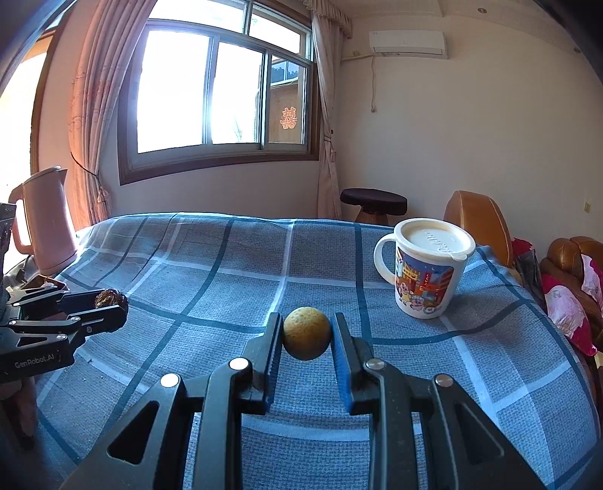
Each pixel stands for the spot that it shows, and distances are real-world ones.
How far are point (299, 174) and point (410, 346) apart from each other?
6.771 ft

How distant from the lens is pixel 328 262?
1.077 feet

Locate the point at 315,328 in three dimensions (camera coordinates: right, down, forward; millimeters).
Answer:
(5, 32, 105)

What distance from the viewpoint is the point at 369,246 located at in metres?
0.331

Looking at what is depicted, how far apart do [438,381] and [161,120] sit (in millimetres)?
1569

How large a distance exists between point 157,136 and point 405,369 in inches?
60.38

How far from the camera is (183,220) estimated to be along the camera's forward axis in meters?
0.380

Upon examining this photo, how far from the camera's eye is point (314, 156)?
215.2cm

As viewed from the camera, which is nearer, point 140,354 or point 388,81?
point 140,354

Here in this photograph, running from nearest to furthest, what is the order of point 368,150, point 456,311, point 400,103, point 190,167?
point 456,311 < point 190,167 < point 400,103 < point 368,150

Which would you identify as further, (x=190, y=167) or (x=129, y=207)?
(x=190, y=167)

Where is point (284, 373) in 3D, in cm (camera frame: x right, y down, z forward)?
(-1.7, 9.7, 18.1)

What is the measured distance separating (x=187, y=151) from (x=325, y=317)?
58.43 inches

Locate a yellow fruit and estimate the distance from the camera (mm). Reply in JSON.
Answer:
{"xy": [307, 332], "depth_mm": 103}

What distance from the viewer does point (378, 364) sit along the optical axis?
0.076 m

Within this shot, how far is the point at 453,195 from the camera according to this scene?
123.1cm

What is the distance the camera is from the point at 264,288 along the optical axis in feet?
0.989

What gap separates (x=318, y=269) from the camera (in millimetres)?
325
